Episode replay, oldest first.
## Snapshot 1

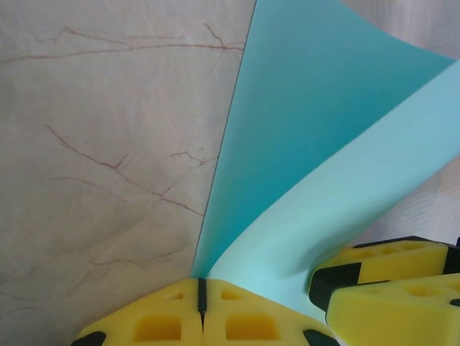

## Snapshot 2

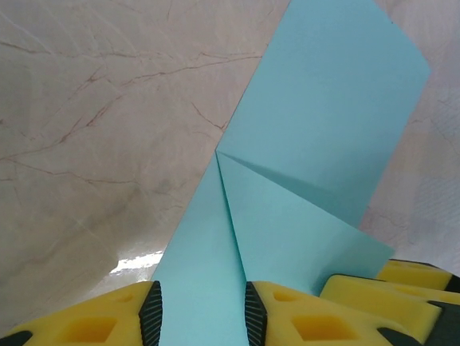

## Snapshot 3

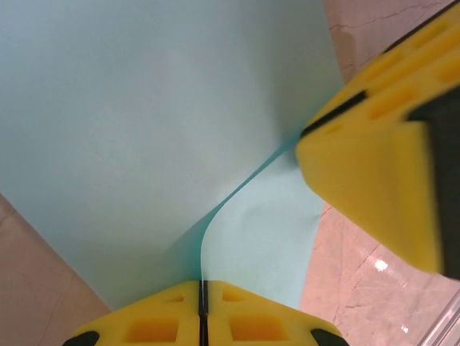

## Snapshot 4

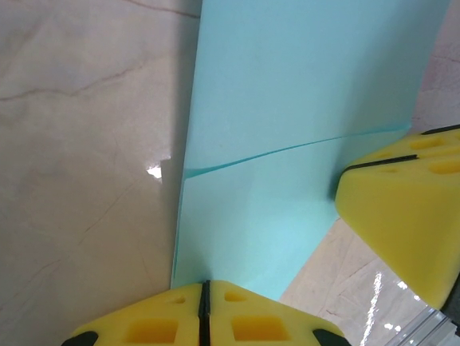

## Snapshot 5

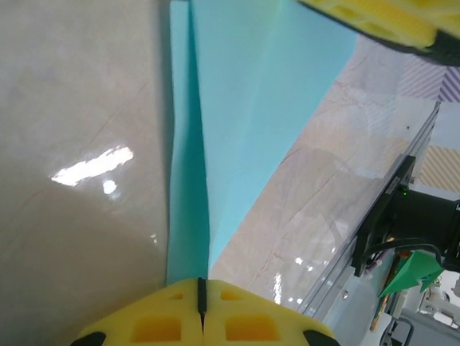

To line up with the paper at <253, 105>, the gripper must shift right.
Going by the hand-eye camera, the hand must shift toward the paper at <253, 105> up.
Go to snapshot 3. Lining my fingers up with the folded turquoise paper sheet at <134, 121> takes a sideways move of 0.016m left.
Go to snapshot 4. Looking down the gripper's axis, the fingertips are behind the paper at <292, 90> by 0.015m.
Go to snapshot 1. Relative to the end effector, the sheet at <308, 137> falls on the right.
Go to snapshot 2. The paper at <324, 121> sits 0.107m from the gripper's fingertips.
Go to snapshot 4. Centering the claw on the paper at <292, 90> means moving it 0.023m right and 0.057m up.
